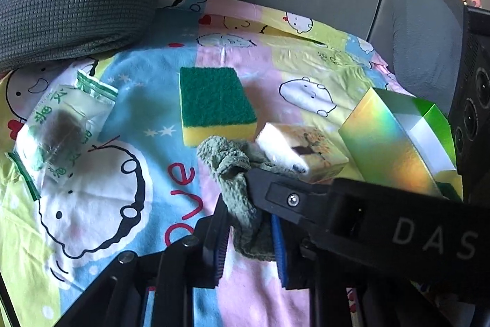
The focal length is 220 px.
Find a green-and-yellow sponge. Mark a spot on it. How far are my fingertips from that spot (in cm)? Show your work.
Where the fingertips would meet: at (254, 203), depth ≈ 13.1 cm
Green-and-yellow sponge: at (217, 101), depth ≈ 18.4 cm
Forward = object depth - fingertip depth = 18.4 - 13.1 = 5.3 cm
Right of the fingertips ≈ -3.3 cm
Down from the fingertips ≈ -7.5 cm
Distance = √(forward² + right² + down²) = √(5.3² + (-3.3)² + (-7.5)²) = 9.8 cm
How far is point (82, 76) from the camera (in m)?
0.144
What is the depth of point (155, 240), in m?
0.124
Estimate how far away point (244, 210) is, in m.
0.105
